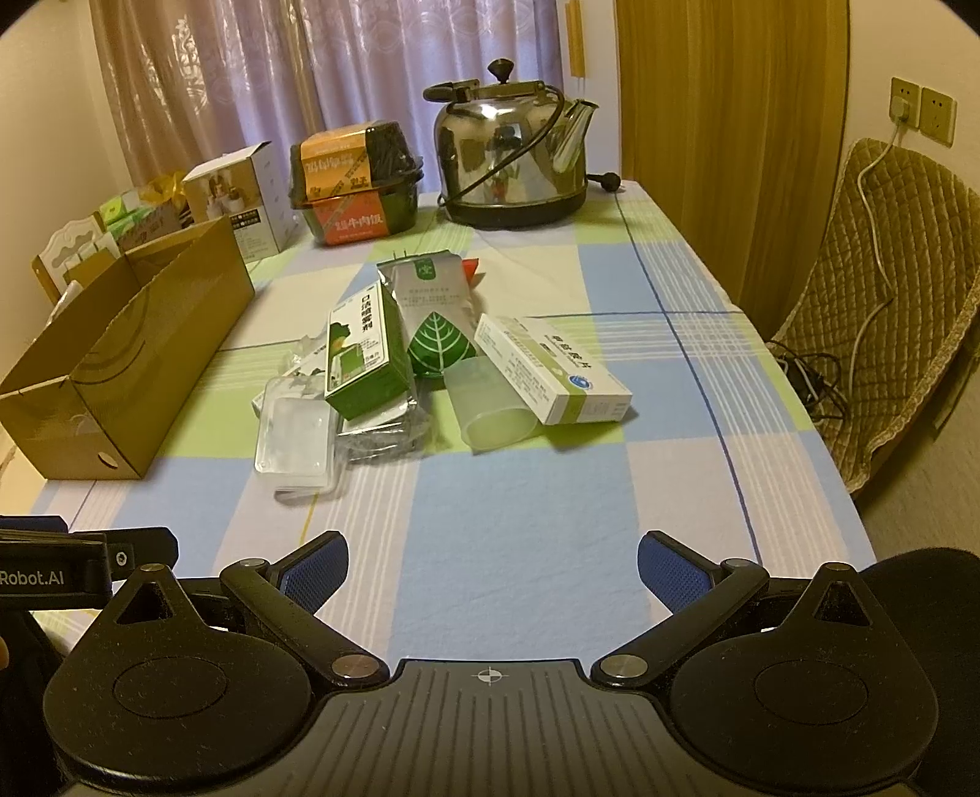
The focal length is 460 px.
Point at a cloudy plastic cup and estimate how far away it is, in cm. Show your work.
Position in the image: (490, 408)
Endpoints: (455, 413), (517, 393)
Size in pixels = √((517 - 455)² + (413 - 393)²) = 65 px
Real size ≈ 4.5 cm
Distance = focal length · real size / size in pixels = 460 · 4.5 / 65 = 31.8 cm
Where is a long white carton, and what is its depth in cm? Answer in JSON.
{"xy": [552, 368], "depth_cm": 31.1}
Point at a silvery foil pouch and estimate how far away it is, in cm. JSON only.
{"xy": [429, 307], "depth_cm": 39.6}
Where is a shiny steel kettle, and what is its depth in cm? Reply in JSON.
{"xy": [512, 160], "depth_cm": 52.1}
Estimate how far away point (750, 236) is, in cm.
78.0
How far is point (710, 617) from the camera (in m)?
0.067
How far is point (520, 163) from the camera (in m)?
0.532
